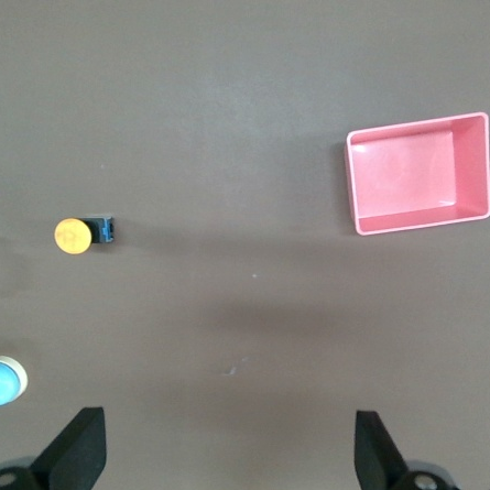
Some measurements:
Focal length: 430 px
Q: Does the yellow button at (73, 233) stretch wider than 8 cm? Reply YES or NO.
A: NO
